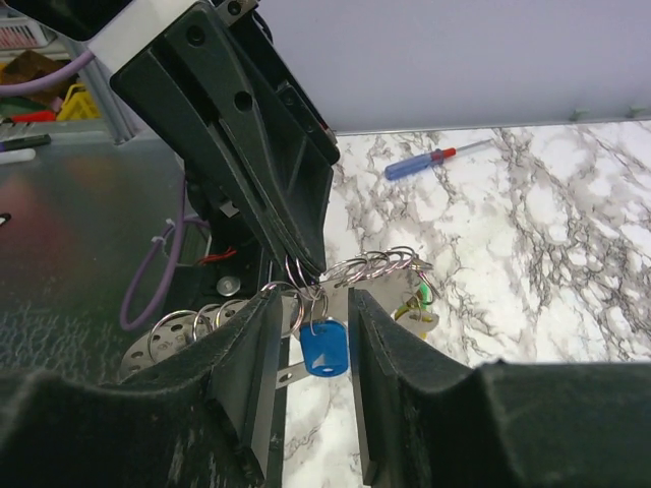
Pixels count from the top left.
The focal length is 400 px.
**Question:** I want to know how far the spot at pixel column 221, row 399 is from the spot at pixel column 138, row 77. Measure in centimetres. Tell me briefly.
**Answer:** Just about 15.5 centimetres.

**Question:** Is the spot at pixel column 601, row 241 nearer the camera than the spot at pixel column 221, row 399, or is it the reverse? Answer in a sentence.
**Answer:** The spot at pixel column 221, row 399 is closest.

**Question:** What distance is the spot at pixel column 118, row 290 from the camera at? Measure in centimetres. Answer in a sentence.
**Answer:** I'd estimate 50.4 centimetres.

**Question:** Quick one: depth of the spot at pixel column 599, row 184? Measure in centimetres. Tell me briefly.
**Answer:** 58.1 centimetres.

**Question:** Give me the depth of the spot at pixel column 138, row 77. Measure in centimetres. Answer in a sentence.
**Answer:** The camera is 17.2 centimetres from the spot at pixel column 138, row 77.

**Question:** What's the camera's distance to the spot at pixel column 445, row 246? Measure in centimetres. Answer in a sentence.
**Answer:** I'd say 52.2 centimetres.

**Question:** What's the distance to the spot at pixel column 500, row 256 from the camera position? Measure in centimetres. Tell me briefly.
**Answer:** Estimated at 50.5 centimetres.

